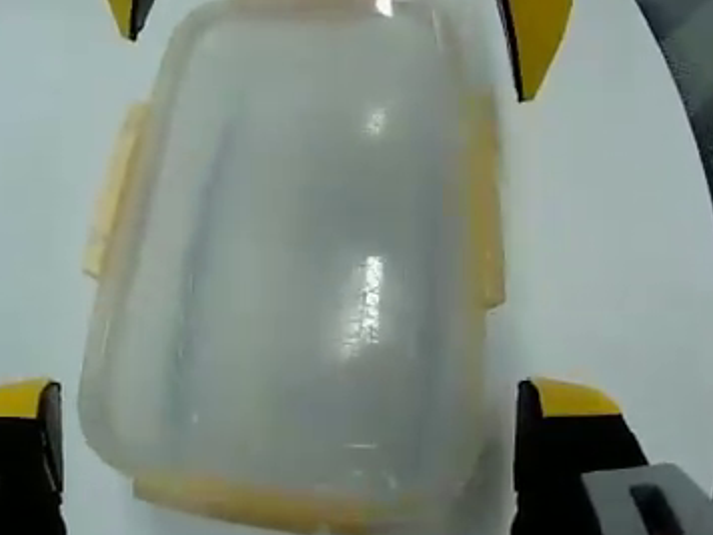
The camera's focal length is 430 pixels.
**depth from camera for the spot at 493,479
(a) 31 cm
(b) 8 cm
(c) 16 cm**
(c) 16 cm

**checking depth order, the spot at 167,431 or the spot at 9,155 nearer the camera?
(a) the spot at 167,431
(b) the spot at 9,155**
(a) the spot at 167,431

**What's the range from the camera to the spot at 369,463?
(a) 10 cm
(b) 24 cm
(c) 16 cm
(d) 37 cm**
(c) 16 cm

**Is it the case that the spot at 103,41 lies farther from the camera than the spot at 591,145?
(a) Yes
(b) No**
(a) Yes

